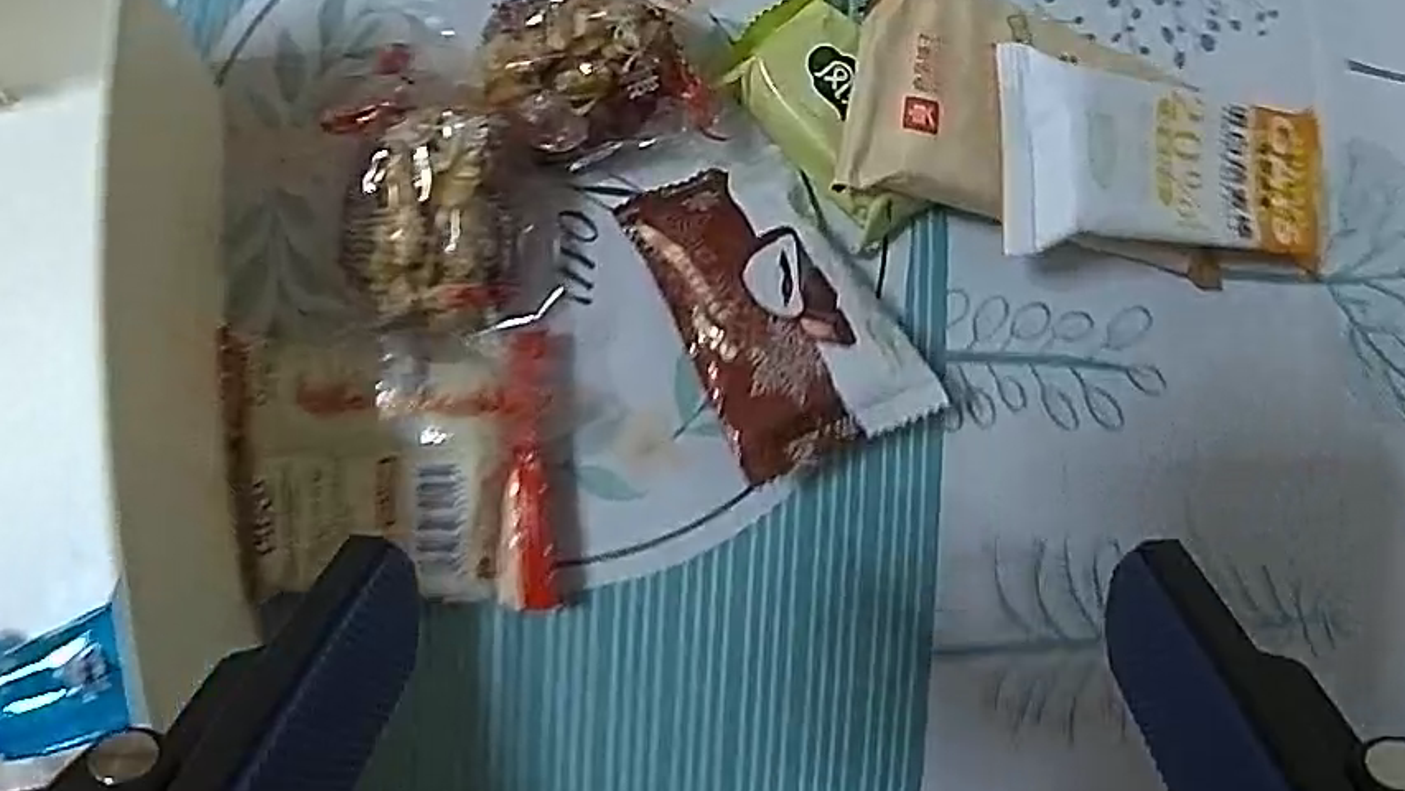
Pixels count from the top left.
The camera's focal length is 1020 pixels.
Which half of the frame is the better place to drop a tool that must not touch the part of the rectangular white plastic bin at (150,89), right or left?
right
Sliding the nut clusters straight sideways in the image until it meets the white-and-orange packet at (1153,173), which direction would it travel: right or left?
right
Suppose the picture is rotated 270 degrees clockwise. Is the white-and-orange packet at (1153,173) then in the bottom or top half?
top
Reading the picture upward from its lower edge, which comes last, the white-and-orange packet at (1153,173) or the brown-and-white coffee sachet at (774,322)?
the white-and-orange packet
